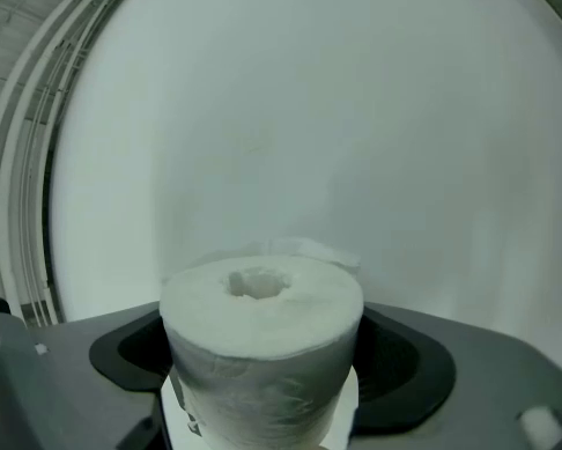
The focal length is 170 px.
Prompt: Is the gap between the camera and the point at 137,342 smaller than 10 cm?
Options: No | Yes
Response: Yes

Prompt: What distance is there between the point at 370,286 and the point at 137,342?
Options: 17 cm | 8 cm
Response: 17 cm

Prompt: Give me the range from the camera to the point at 370,286.
Options: 15 cm | 23 cm
Response: 15 cm

Prompt: The point at 411,286 — depth?
Options: 7 cm | 14 cm
Response: 14 cm

Prompt: Give an estimate of the distance between the point at 401,293 and the point at 411,286. (in cm) Roughly is fine.
Response: 1 cm

Prompt: How far off is the point at 401,293 from whoever took this picture?
Options: 14 cm | 8 cm
Response: 14 cm

